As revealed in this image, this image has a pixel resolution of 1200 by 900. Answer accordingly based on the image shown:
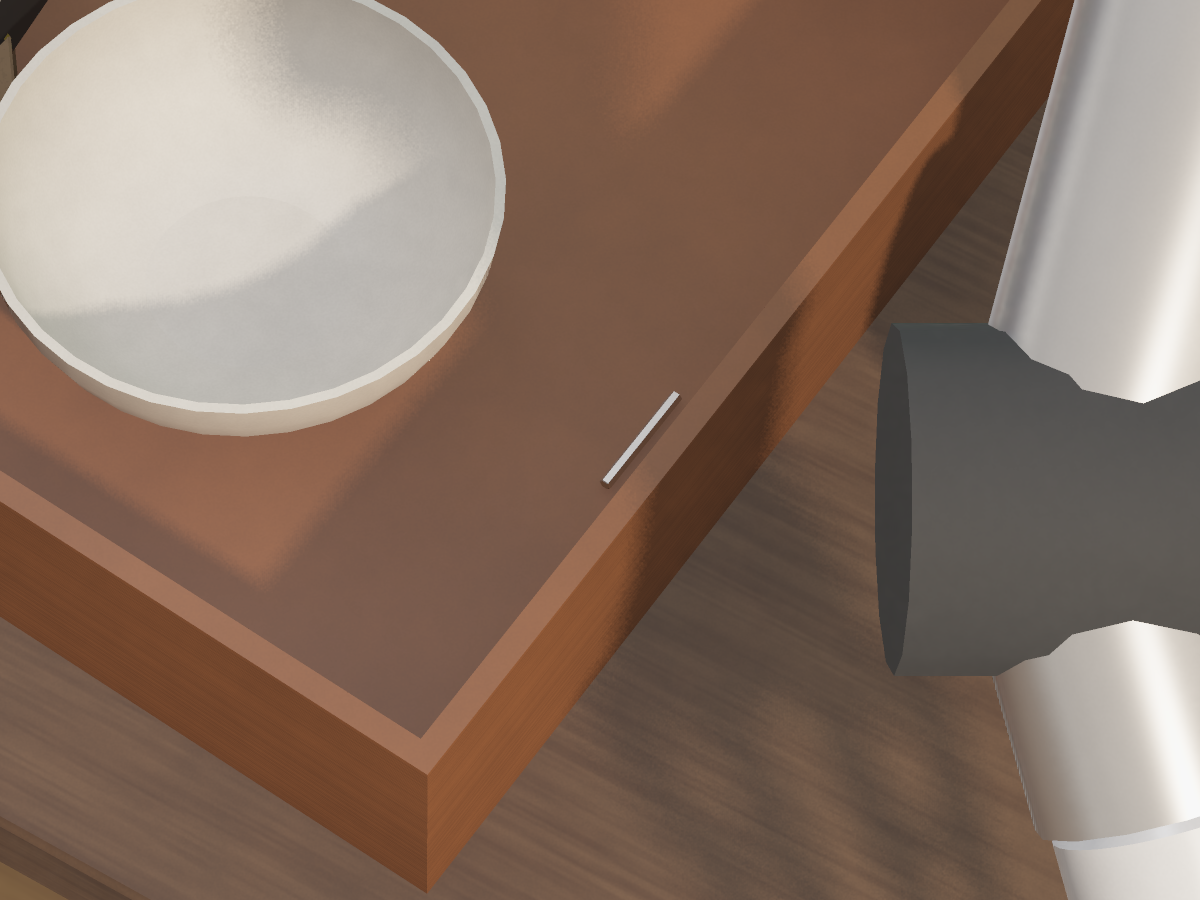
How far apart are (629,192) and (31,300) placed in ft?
0.617

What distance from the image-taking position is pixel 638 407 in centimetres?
129.0

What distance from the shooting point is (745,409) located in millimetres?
1234

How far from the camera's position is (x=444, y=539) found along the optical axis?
126.5 cm

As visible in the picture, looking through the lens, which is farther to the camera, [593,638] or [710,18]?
[710,18]

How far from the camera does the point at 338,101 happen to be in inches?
51.81

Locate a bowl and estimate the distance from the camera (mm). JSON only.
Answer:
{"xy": [245, 207], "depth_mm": 1316}

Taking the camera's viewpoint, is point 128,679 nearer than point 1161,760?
No

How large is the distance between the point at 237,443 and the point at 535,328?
0.317 feet

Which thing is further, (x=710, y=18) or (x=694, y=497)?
(x=710, y=18)

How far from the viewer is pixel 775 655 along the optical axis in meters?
1.253

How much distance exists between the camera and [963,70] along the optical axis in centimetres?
126.7

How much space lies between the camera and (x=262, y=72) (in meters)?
1.317

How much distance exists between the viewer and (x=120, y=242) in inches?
51.41

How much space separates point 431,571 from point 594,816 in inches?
3.53

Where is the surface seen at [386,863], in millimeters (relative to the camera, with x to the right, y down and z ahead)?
(-59, 115, 1212)

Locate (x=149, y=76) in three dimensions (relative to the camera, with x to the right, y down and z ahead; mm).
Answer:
(-135, -112, 1310)

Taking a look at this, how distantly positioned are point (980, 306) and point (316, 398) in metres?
0.217
